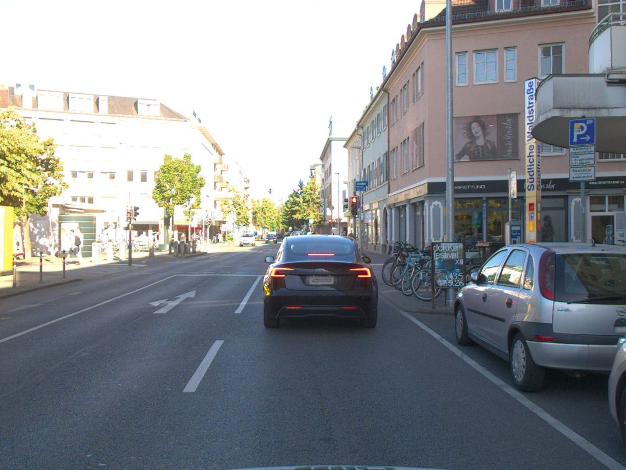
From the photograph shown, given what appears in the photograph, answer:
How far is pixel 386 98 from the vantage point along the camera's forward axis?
148ft

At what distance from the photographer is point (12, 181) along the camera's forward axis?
24.4 metres

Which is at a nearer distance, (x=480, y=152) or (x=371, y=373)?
(x=371, y=373)

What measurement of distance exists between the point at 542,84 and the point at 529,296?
8.58 meters

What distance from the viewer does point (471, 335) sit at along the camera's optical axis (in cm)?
859

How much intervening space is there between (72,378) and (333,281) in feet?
13.5

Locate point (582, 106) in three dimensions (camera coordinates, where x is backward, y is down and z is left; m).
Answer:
(-12.83, -2.48, -5.47)

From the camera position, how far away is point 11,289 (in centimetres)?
1845

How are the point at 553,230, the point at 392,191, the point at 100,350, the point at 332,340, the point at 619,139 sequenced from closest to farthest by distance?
the point at 100,350 < the point at 332,340 < the point at 619,139 < the point at 553,230 < the point at 392,191

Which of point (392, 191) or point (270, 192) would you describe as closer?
point (392, 191)

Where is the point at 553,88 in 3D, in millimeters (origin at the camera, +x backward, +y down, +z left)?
(-12964, -2871, -4943)

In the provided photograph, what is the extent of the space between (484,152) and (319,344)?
23.9 meters

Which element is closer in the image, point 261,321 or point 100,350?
point 100,350

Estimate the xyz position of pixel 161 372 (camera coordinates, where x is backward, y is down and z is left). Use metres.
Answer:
(-6.92, 1.43, 1.66)

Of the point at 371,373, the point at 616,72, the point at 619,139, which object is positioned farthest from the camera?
the point at 619,139

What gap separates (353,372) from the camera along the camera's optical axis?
700 cm

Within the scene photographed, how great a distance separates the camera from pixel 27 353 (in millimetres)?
8203

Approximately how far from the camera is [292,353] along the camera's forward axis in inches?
318

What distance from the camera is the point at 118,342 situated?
8.81m

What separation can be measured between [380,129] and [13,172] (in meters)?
29.1

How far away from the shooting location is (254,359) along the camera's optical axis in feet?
25.0

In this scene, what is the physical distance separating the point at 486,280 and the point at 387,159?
36.7m

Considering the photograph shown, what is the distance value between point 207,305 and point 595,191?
22102 millimetres
